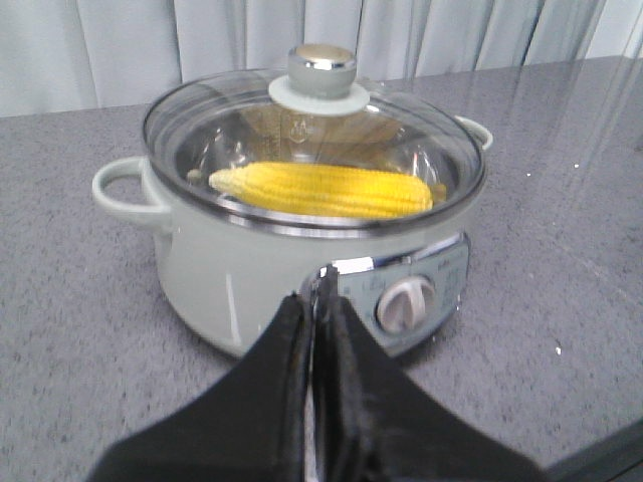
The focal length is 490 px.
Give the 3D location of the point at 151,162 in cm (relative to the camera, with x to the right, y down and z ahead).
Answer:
(-10.7, -3.5, 30.9)

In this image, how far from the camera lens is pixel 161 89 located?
719 mm

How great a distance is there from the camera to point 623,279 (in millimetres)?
456

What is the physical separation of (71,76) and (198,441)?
0.711 meters

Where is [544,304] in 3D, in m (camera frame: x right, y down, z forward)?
(0.189, 0.073, 0.423)

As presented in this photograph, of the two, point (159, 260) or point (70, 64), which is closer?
point (159, 260)

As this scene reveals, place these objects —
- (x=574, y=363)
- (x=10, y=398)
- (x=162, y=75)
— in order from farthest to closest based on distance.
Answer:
(x=162, y=75) → (x=574, y=363) → (x=10, y=398)

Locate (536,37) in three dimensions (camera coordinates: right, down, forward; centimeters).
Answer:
(40.9, -34.7, 95.2)

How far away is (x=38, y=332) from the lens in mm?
366

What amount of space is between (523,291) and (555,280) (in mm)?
38

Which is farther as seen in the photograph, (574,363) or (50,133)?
(50,133)

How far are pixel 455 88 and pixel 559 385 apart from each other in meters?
0.598

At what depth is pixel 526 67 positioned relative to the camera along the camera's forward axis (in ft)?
3.162

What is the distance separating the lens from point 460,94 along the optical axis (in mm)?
823

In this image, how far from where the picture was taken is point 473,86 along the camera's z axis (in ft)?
2.818

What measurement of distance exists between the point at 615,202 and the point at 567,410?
32.1cm

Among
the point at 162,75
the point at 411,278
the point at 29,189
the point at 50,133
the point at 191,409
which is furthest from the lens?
the point at 162,75

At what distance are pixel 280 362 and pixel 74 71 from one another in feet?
2.256

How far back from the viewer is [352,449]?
0.066 metres

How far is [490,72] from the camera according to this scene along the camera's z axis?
0.926 m

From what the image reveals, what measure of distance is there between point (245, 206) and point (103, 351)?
0.178 meters

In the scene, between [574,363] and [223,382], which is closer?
[223,382]

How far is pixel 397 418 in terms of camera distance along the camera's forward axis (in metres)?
0.067
